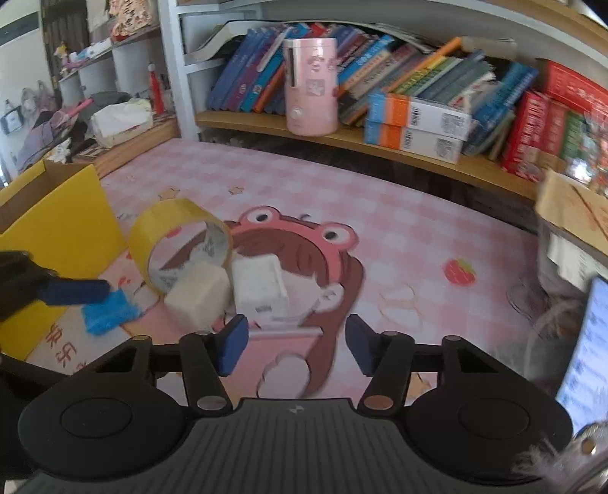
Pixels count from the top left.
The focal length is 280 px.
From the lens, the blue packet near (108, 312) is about 22 centimetres away.
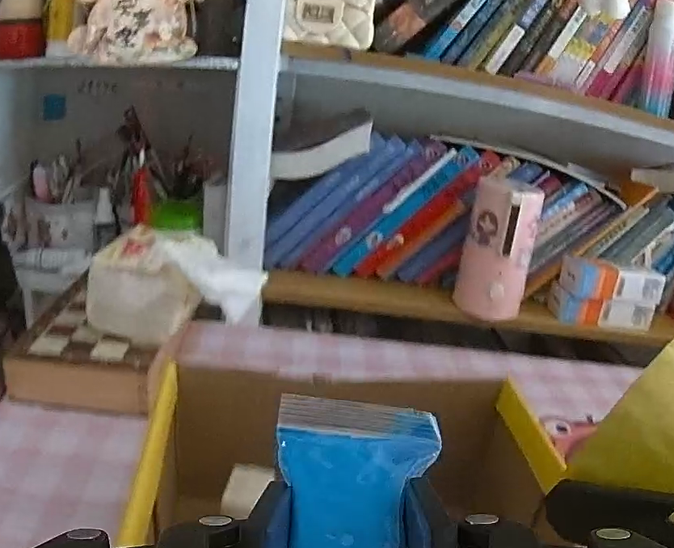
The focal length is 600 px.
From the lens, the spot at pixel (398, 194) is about 76 centimetres away.
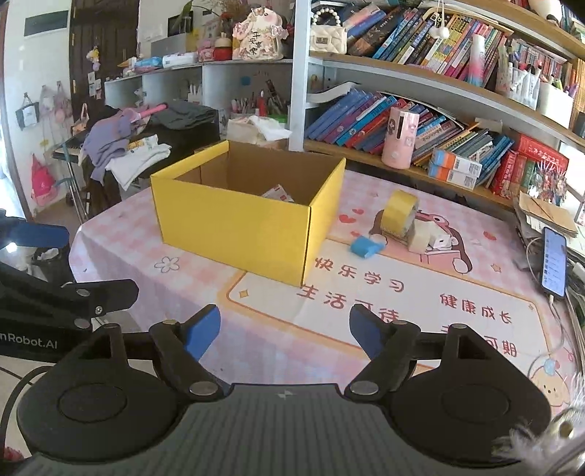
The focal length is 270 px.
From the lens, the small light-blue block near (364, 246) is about 41 centimetres away.
